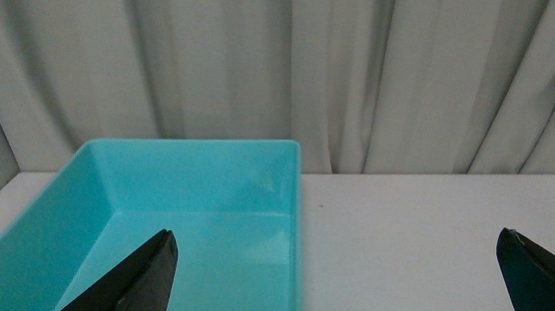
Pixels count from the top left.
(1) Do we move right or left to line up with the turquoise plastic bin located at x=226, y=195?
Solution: Left.
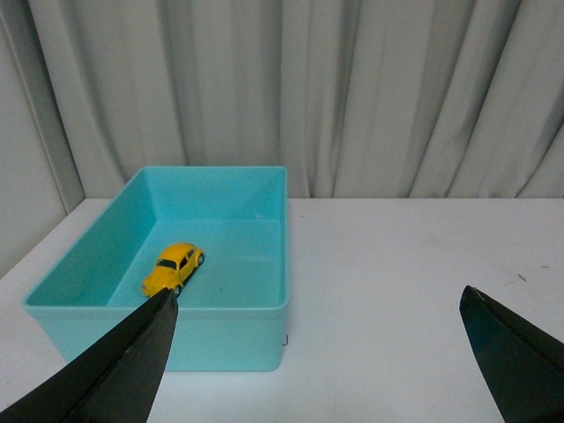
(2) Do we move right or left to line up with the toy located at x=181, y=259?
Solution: Left.
